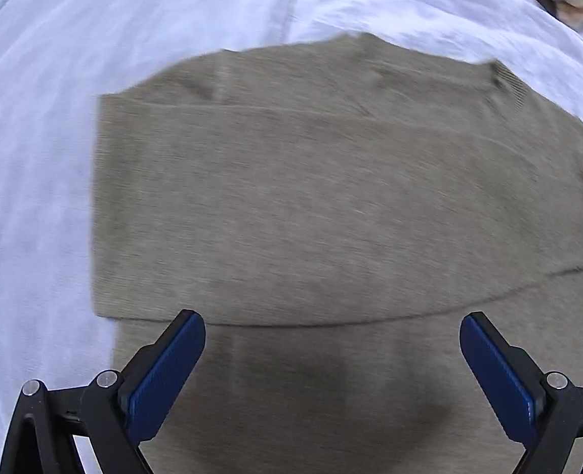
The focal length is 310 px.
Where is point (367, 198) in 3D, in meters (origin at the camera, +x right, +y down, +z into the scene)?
(0.046, -0.023, 0.185)

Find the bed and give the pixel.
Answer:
(76, 30)

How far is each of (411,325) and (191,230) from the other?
0.140 metres

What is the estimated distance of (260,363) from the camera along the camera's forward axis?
0.521 feet

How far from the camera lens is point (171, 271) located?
0.170m

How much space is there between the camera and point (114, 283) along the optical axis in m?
0.168

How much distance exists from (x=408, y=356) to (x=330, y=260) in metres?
0.073

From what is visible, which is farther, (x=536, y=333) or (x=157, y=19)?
(x=157, y=19)

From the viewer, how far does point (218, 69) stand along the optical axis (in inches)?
8.03

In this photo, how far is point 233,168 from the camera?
189 millimetres

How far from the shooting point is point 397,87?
20.8 cm

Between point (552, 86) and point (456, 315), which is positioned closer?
point (456, 315)

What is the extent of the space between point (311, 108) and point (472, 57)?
0.163 meters

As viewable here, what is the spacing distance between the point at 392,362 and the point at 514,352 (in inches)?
3.76

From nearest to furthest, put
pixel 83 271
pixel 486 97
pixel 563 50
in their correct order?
1. pixel 83 271
2. pixel 486 97
3. pixel 563 50

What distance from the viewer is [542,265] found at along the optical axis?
17.8cm

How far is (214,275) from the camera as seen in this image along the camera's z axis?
0.170 m

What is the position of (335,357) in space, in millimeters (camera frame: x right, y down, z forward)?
(23, 66, 161)
